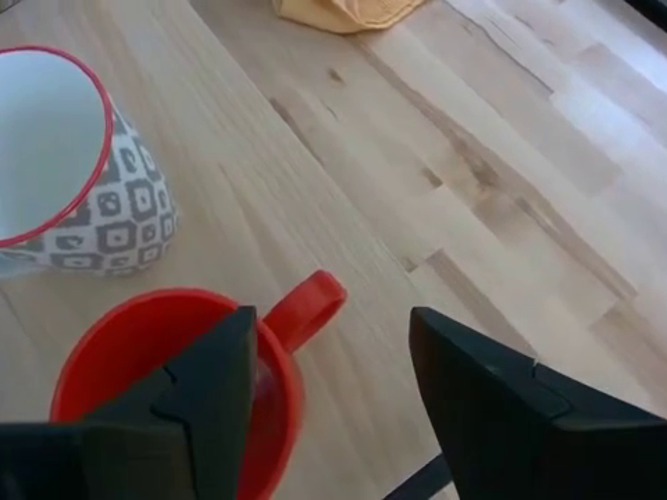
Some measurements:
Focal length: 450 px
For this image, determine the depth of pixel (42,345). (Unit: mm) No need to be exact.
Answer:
388 millimeters
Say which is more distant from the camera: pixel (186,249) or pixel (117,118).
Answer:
pixel (186,249)
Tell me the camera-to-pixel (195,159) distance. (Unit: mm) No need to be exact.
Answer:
277 millimeters
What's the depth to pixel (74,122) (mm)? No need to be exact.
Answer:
174 millimeters
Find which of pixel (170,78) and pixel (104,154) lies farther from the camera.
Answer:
pixel (170,78)
